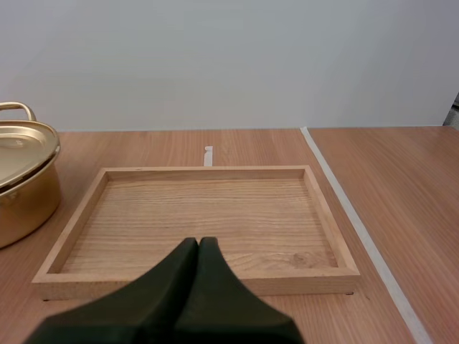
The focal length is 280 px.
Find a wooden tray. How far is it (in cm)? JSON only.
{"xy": [268, 215], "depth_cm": 30.0}
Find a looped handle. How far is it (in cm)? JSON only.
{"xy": [10, 105], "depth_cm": 34.1}
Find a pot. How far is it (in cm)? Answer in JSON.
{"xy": [29, 142], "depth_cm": 30.1}
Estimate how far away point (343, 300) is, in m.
0.23
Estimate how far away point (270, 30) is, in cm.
39.1
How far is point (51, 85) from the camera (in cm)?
42.5
